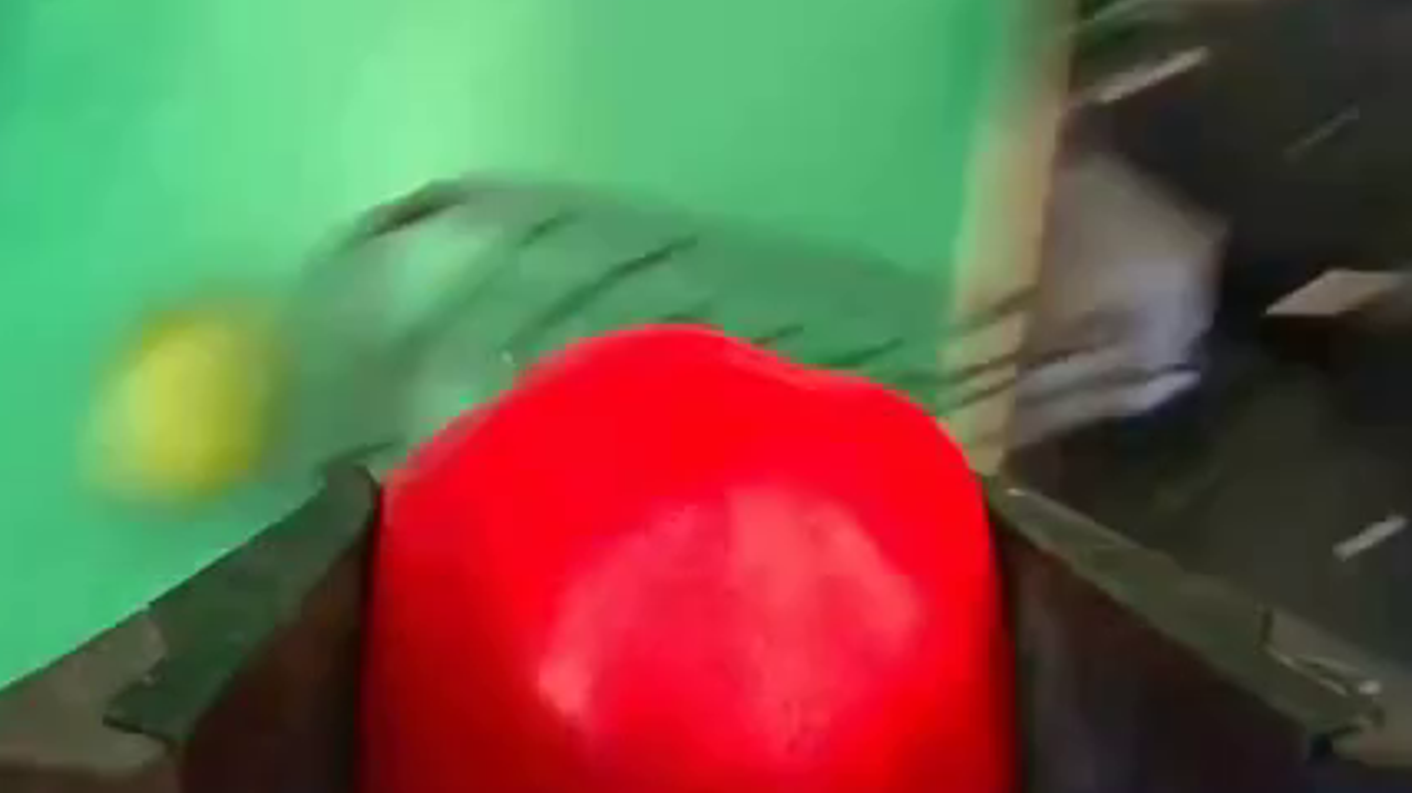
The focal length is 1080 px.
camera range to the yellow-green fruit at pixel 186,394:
10 inches
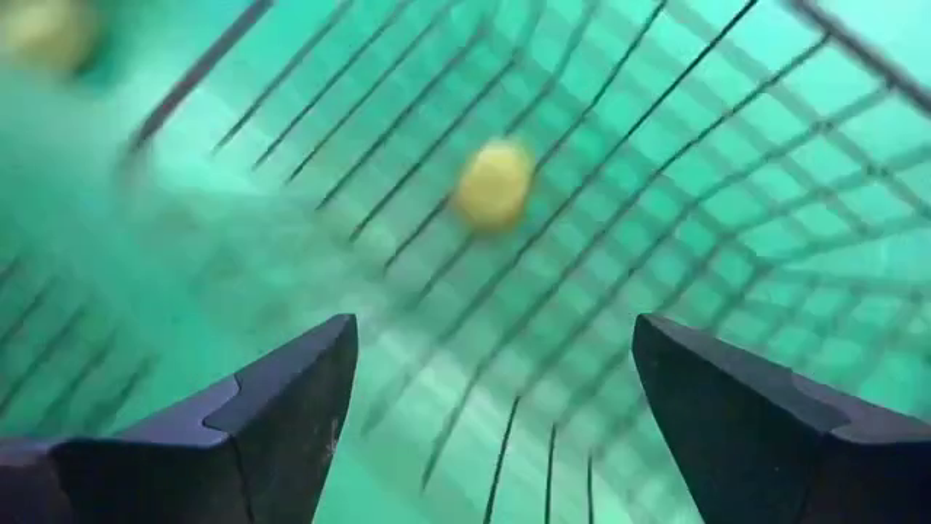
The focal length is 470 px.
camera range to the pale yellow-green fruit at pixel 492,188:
11 inches
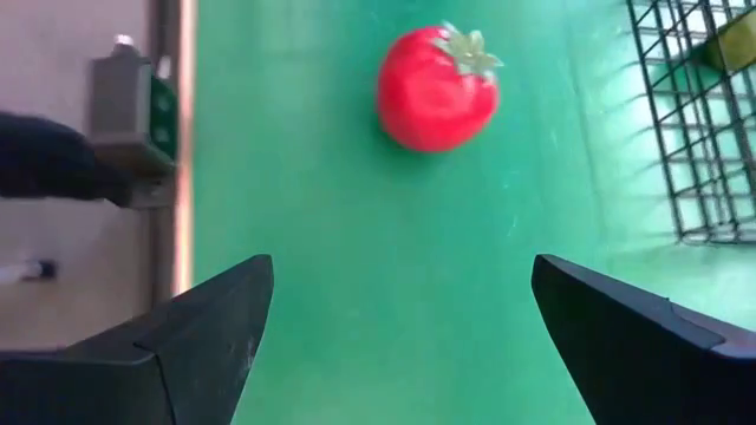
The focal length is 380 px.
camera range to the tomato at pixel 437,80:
8 inches
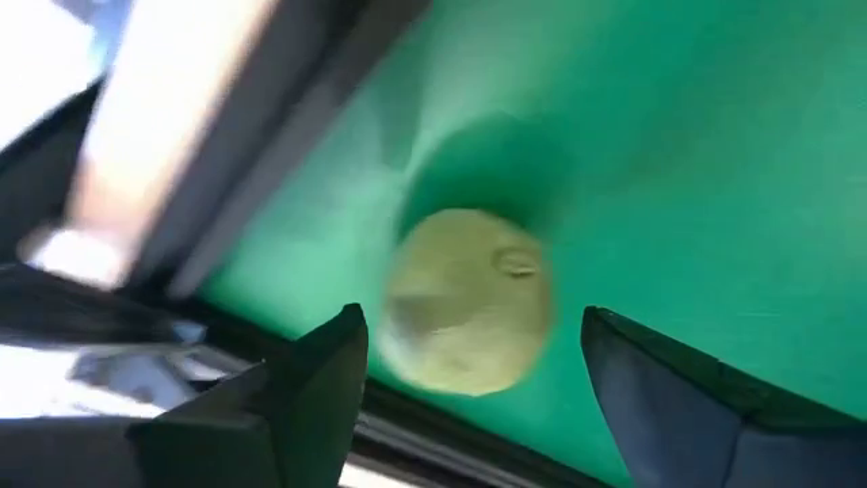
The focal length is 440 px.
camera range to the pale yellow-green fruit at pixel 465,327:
4 inches
